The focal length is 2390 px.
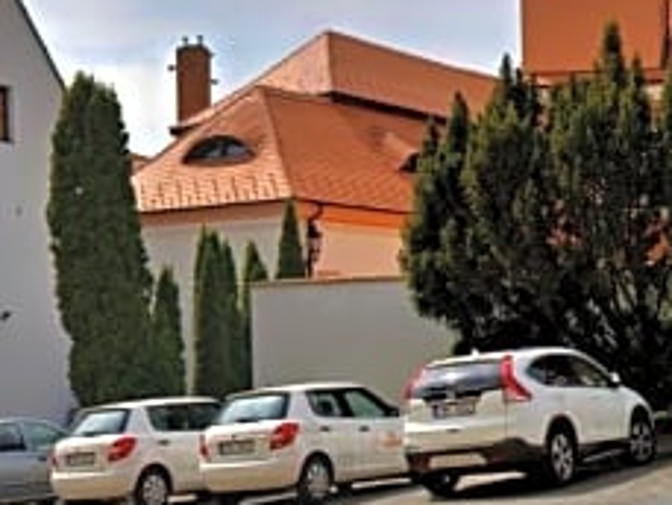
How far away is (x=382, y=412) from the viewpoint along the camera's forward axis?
94.6 ft

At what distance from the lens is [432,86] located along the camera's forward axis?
6385 centimetres

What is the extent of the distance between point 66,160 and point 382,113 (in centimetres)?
1888

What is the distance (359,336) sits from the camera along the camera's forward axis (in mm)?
37782

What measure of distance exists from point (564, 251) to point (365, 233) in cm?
2008

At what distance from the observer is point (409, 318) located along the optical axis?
3725 centimetres

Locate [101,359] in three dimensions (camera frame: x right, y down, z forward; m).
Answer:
(-3.94, 1.80, 40.02)

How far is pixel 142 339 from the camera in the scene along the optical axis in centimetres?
4045

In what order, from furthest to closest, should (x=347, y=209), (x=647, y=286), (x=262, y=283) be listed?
(x=347, y=209) → (x=262, y=283) → (x=647, y=286)

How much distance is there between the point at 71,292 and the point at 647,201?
40.0 ft

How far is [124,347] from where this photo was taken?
4018cm

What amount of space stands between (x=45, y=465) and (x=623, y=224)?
8.25m

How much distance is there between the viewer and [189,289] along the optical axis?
49914 mm

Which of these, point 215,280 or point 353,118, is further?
point 353,118

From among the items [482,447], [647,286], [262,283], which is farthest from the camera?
[262,283]

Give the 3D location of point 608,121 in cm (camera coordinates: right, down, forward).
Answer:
(352, -170, 3147)

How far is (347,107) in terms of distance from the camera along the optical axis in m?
57.1

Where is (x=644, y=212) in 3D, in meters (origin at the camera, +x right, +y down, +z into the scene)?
(3.96, -0.52, 31.43)

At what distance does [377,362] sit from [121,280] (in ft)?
16.8

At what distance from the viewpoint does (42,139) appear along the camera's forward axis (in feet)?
142

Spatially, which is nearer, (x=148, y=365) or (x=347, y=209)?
(x=148, y=365)

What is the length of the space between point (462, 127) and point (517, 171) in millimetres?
1941

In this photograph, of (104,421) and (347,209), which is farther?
(347,209)
